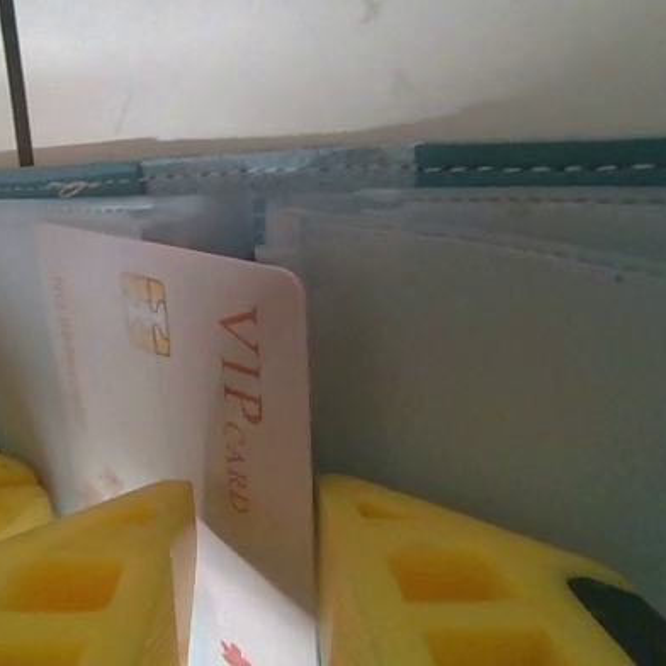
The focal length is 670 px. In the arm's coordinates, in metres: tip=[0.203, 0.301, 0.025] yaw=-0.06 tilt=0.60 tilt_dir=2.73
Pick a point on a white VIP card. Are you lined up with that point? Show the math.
White VIP card: pixel (179, 344)
Going straight down, the gripper lands at: (252, 513)
Gap right in the image ~ -0.009 m
Gap up in the image ~ 0.023 m
Image right, in the arm's axes = (cos(yaw), sin(yaw)) = (cos(-0.06), sin(-0.06)) = (0.998, -0.060)
Image up, in the arm's axes = (-sin(yaw), cos(yaw)) = (0.060, 0.998)
Move = gap right * image right + gap up * image up = -0.009 * (0.998, -0.060) + 0.023 * (0.060, 0.998) = (-0.008, 0.023) m
Goal = tip + move = (0.203, 0.301) + (-0.008, 0.023) = (0.195, 0.324) m
Distance to move = sqrt((-0.008)**2 + 0.023**2) = 0.024 m
Lined up (within 0.02 m)? 0.024 >= 0.02, so no
